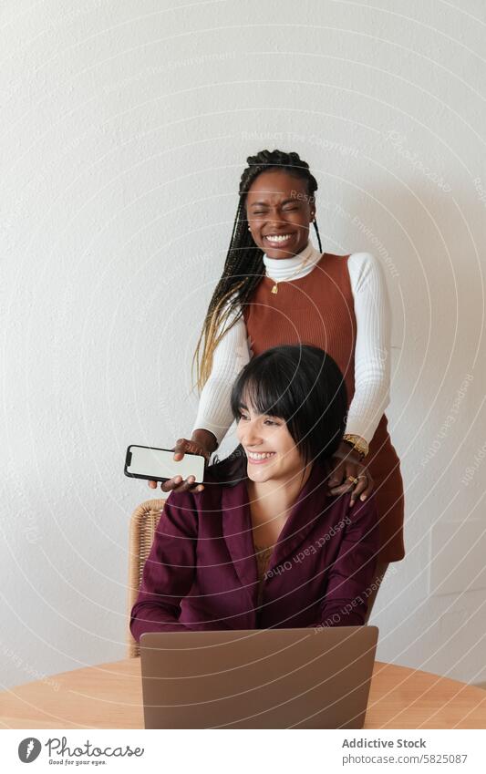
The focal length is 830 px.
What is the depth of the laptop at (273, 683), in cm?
85.1
